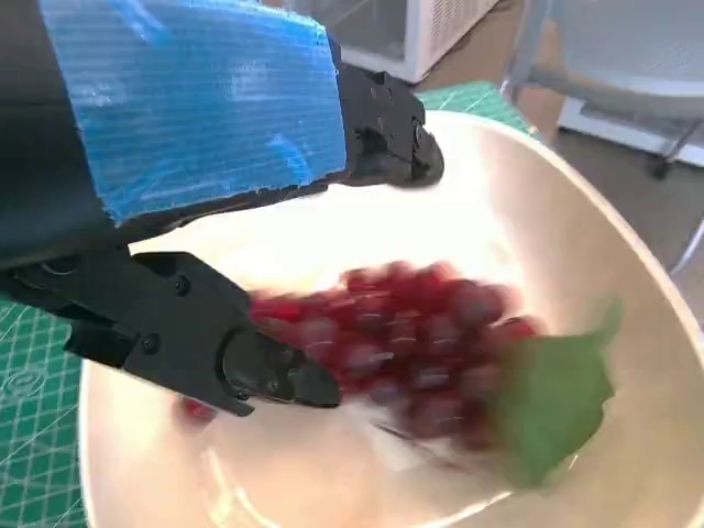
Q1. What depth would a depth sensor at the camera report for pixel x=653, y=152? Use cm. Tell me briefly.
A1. Estimated at 158.2 centimeters.

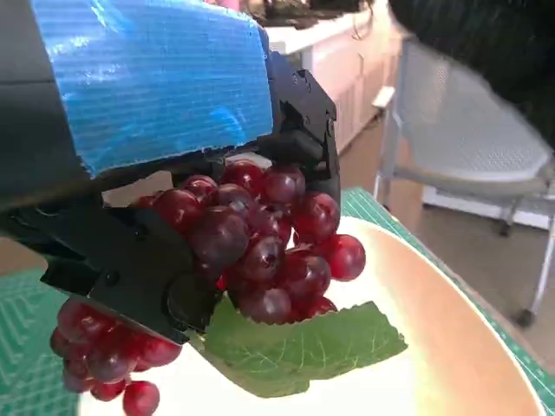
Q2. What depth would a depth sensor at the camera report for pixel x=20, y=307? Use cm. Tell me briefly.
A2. Estimated at 31.1 centimeters.

